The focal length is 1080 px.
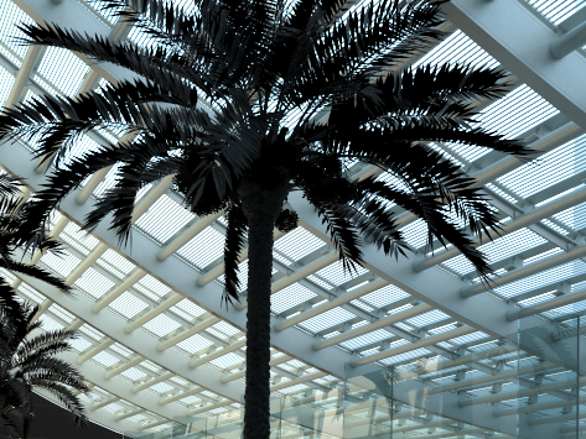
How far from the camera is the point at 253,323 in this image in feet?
34.1

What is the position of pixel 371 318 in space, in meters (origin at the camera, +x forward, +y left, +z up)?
(20.75, -1.49, -1.87)

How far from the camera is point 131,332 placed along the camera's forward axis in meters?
28.1

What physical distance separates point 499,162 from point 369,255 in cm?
387

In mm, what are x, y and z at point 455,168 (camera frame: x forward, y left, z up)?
(11267, -1648, 498)

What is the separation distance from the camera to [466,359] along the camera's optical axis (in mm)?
9037

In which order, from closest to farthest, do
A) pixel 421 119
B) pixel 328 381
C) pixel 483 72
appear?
pixel 483 72, pixel 421 119, pixel 328 381

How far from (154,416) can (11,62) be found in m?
20.2

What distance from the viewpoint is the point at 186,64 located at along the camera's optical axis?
11.7 metres

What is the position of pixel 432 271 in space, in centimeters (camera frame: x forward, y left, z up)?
(1783, -229, -84)

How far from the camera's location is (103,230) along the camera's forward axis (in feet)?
72.8

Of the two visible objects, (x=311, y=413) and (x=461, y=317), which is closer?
(x=311, y=413)

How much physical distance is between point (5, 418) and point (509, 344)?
3023 centimetres

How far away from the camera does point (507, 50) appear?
11664 millimetres

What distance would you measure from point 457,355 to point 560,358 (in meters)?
1.68

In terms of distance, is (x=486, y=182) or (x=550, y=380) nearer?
(x=550, y=380)

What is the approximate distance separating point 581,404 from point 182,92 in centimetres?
490

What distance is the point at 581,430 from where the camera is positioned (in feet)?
24.4

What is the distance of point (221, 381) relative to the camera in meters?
28.7

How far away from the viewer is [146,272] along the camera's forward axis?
74.0 feet

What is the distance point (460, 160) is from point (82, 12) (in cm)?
588

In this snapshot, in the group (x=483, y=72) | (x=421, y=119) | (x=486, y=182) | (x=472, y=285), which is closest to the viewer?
(x=483, y=72)

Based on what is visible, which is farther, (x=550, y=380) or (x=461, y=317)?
(x=461, y=317)
